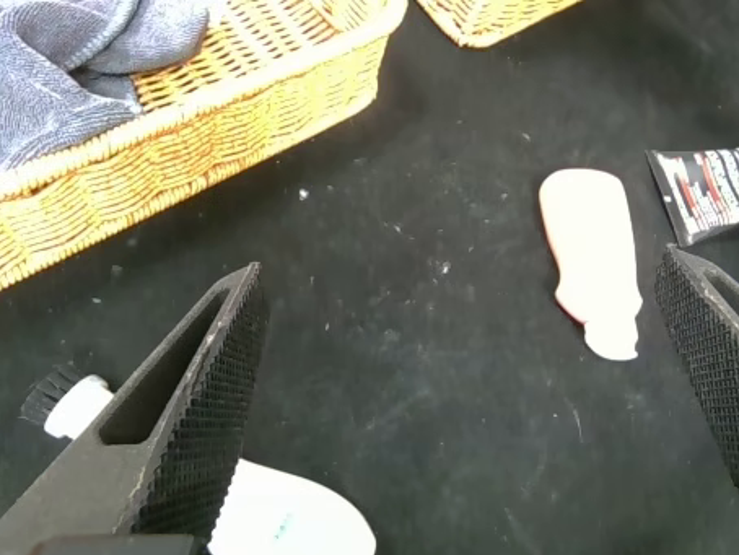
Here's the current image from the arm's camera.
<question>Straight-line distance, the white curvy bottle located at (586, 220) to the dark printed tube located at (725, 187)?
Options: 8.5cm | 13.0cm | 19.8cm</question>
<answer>13.0cm</answer>
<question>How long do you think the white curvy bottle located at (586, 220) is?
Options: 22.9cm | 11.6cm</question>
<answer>11.6cm</answer>
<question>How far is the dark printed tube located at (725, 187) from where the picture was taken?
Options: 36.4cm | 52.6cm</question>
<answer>36.4cm</answer>
